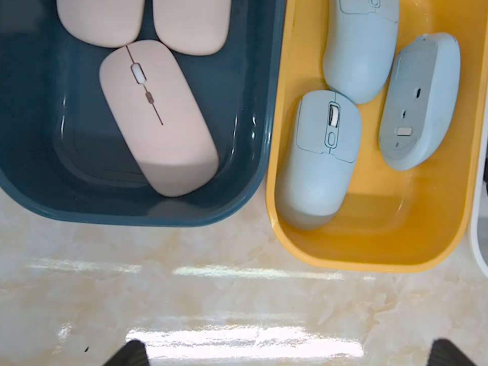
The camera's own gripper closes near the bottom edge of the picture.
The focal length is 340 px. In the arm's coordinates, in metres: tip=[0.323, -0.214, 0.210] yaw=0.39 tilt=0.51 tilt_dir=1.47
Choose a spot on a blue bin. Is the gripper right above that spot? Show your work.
Blue bin: pixel (60, 161)
Where the gripper would land: (231, 227)
Gap right in the image ≈ -0.123 m
Gap up in the image ≈ 0.053 m
Image right, in the arm's axes = (cos(yaw), sin(yaw)) = (cos(0.39), sin(0.39)) = (0.925, 0.380)
Image up, in the arm's axes = (-sin(yaw), cos(yaw)) = (-0.380, 0.925)
Move = gap right · image right + gap up · image up = -0.123 · (0.925, 0.380) + 0.053 · (-0.380, 0.925) = (-0.134, 0.002) m
Target = tip + move = (0.323, -0.214) + (-0.134, 0.002) = (0.189, -0.212) m
Length of the move = √((-0.134)² + 0.002²) = 0.134 m
Lined up (within 0.02 m)? 0.134 ≥ 0.02, so no
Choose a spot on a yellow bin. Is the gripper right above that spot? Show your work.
Yellow bin: pixel (398, 224)
Where the gripper would land: (231, 227)
Gap right in the image ≈ 0.152 m
Gap up in the image ≈ -0.003 m
Image right, in the arm's axes = (cos(yaw), sin(yaw)) = (cos(0.39), sin(0.39)) = (0.925, 0.380)
Image up, in the arm's axes = (-sin(yaw), cos(yaw)) = (-0.380, 0.925)
Move = gap right · image right + gap up · image up = 0.152 · (0.925, 0.380) + (-0.003) · (-0.380, 0.925) = (0.142, 0.055) m
Target = tip + move = (0.323, -0.214) + (0.142, 0.055) = (0.465, -0.159) m
Length of the move = √(0.142² + 0.055²) = 0.152 m
Lined up (within 0.02 m)? 0.152 ≥ 0.02, so no
